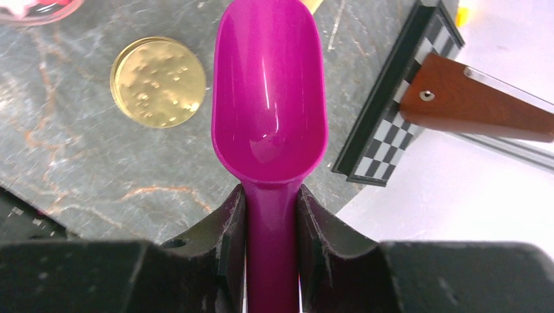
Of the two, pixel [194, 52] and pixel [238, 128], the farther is pixel [194, 52].
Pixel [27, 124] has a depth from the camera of 9in.
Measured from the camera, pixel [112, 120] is 10in away.
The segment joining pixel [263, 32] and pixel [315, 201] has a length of 4in.
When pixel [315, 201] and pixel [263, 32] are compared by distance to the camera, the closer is pixel [315, 201].
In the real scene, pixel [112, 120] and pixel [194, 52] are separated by 4in, point to point.
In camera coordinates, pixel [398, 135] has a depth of 21in.
